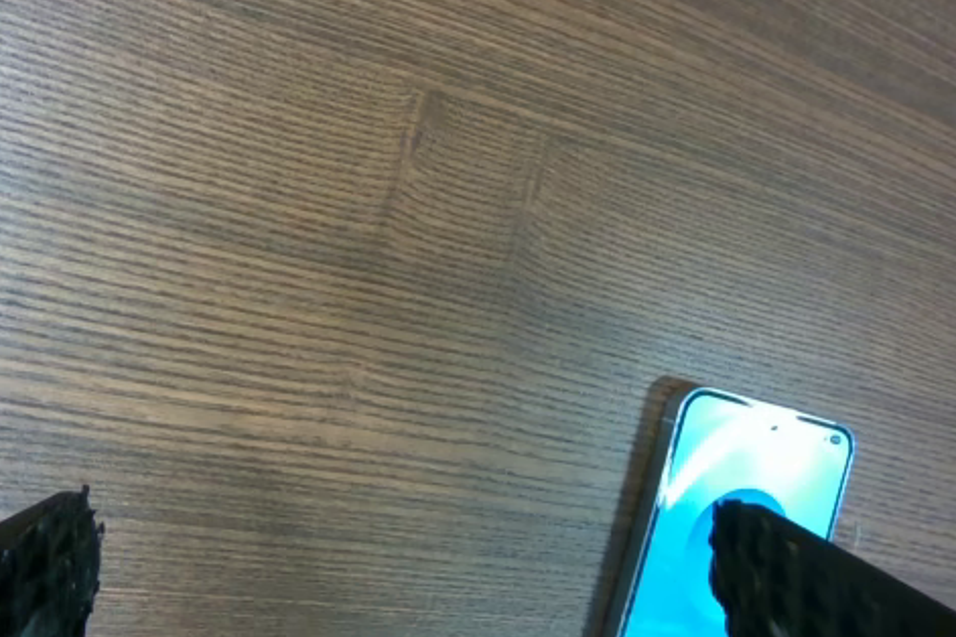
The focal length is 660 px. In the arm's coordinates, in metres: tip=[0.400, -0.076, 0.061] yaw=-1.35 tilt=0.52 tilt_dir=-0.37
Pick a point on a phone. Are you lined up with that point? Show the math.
Phone: pixel (743, 449)
Going straight down, the gripper lands at: (323, 422)
Error right in the picture ≈ 0.127 m
Error up in the picture ≈ -0.014 m
Picture right, in the arm's axes = (cos(yaw), sin(yaw)) = (cos(-1.35), sin(-1.35)) = (0.219, -0.976)
Picture up, in the arm's axes = (-sin(yaw), cos(yaw)) = (0.976, 0.219)
Move = error right × picture right + error up × picture up = 0.127 × (0.219, -0.976) + (-0.014) × (0.976, 0.219) = (0.014, -0.127) m
New position = tip + move = (0.400, -0.076) + (0.014, -0.127) = (0.414, -0.203) m
Length of the move = √(0.014² + (-0.127)²) = 0.128 m
Lined up (within 0.02 m)? 0.128 ≥ 0.02, so no
